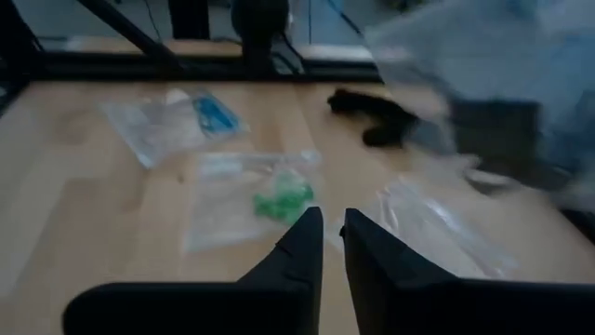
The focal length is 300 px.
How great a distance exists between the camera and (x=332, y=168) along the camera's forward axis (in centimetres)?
40.4

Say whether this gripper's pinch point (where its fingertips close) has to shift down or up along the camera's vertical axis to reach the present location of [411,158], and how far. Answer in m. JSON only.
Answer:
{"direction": "up", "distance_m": 0.033}

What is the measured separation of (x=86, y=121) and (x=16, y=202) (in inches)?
5.80

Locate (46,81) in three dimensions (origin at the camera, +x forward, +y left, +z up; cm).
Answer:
(47.8, 40.5, 14.0)

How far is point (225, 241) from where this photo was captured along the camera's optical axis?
304 millimetres

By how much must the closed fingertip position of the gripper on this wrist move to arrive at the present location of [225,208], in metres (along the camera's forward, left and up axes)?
(0.224, 0.093, -0.026)

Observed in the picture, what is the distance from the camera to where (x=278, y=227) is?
0.32 metres

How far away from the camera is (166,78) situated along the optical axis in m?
0.52

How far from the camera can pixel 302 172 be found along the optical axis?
392 mm

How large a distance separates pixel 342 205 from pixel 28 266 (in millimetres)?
308

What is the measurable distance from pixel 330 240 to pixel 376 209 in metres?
0.08

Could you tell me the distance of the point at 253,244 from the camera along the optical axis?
30.6cm

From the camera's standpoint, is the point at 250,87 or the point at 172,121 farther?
the point at 250,87

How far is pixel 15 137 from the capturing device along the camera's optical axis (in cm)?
37.7

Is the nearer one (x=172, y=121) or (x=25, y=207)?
(x=25, y=207)

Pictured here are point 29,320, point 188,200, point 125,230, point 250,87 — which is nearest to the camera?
point 29,320

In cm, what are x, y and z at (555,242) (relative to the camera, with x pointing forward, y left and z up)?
(35.8, -30.6, -8.8)

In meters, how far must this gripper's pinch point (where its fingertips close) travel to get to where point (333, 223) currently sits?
0.23

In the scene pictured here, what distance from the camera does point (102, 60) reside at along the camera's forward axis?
51.7 cm

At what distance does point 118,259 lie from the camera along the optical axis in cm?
27.8

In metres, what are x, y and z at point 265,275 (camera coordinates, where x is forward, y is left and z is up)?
(0.060, 0.007, -0.021)

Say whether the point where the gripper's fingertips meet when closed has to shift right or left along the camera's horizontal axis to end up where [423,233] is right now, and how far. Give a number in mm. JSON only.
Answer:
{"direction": "right", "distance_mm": 130}

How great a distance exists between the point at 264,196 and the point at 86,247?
17.9 cm

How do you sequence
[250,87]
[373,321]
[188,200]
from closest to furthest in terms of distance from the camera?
[373,321] → [188,200] → [250,87]

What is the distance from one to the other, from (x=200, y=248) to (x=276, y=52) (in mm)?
428

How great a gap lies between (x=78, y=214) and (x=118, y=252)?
69 millimetres

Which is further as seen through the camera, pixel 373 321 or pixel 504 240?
pixel 504 240
